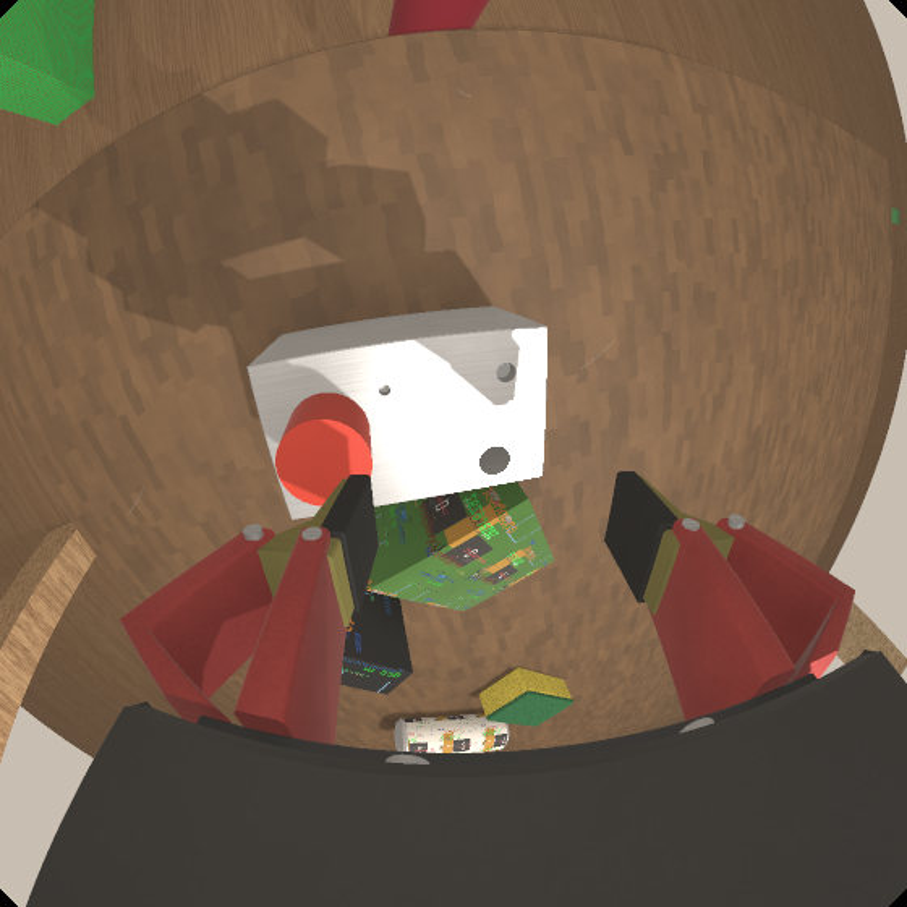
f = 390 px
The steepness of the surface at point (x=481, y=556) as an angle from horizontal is 28 deg.
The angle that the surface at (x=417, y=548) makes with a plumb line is 0 deg.
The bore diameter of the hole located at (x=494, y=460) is 1.4cm.
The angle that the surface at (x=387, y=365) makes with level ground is 0 deg.
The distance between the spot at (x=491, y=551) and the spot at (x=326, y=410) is 12.7cm.
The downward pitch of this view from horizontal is 60 deg.
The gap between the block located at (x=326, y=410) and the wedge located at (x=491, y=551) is 0.4cm.
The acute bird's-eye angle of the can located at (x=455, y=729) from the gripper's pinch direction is 17 deg.
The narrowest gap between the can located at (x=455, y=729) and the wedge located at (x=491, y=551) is 19.4cm.
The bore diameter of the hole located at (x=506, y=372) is 0.8cm.
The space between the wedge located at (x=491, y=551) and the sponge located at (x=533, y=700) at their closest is 13.6cm.
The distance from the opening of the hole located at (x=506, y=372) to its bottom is 0.6cm.
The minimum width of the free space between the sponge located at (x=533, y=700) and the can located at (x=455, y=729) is 1.4cm.
